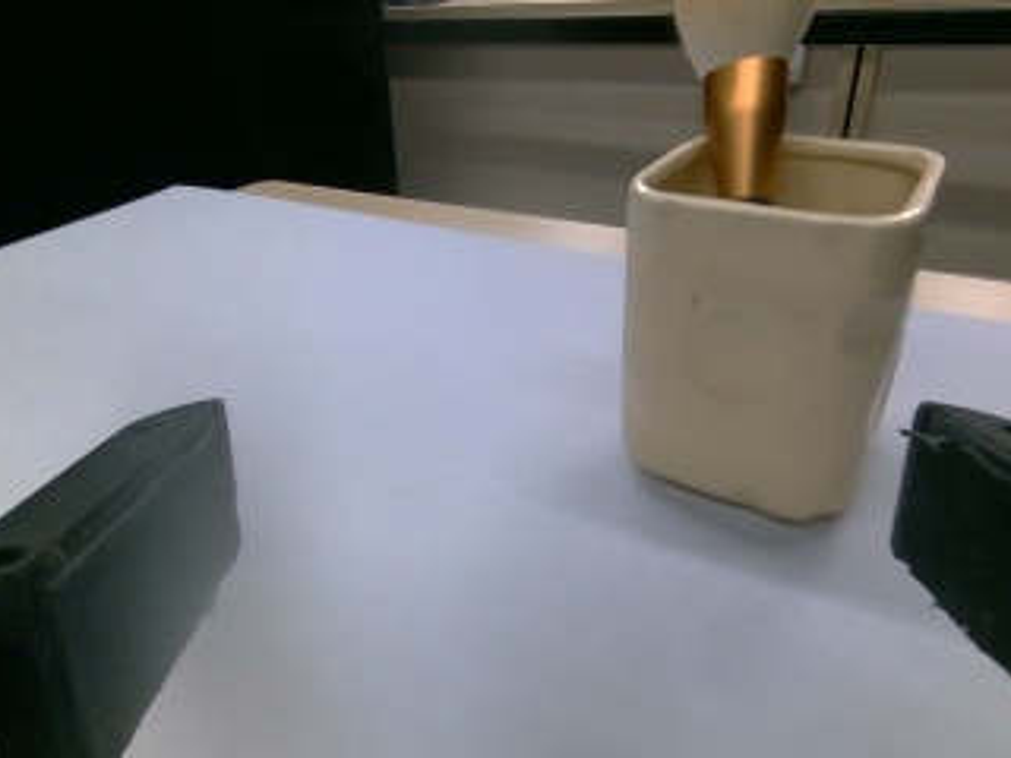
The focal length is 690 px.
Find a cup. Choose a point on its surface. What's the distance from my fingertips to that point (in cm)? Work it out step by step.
Where the fingertips would meet: at (555, 417), depth ≈ 11.2 cm
Cup: at (769, 285), depth ≈ 19.0 cm
Ahead = object depth - fingertip depth = 19.0 - 11.2 = 7.8 cm
Right of the fingertips ≈ 6.5 cm
Down from the fingertips ≈ -3.2 cm
Total distance = √(ahead² + right² + down²) = √(7.8² + 6.5² + (-3.2)²) = 10.6 cm
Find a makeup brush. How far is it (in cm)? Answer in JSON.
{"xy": [740, 36], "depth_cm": 22.1}
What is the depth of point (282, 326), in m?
0.387
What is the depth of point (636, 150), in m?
1.503
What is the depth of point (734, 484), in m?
0.230
